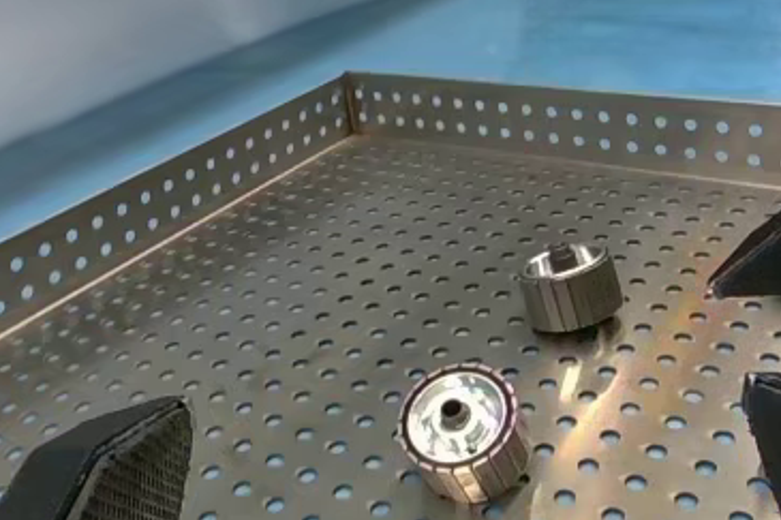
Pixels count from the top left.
the metal roller at [570, 285] width across - 3.3 centimeters.
the metal roller at [570, 285] depth - 30.1 centimeters.
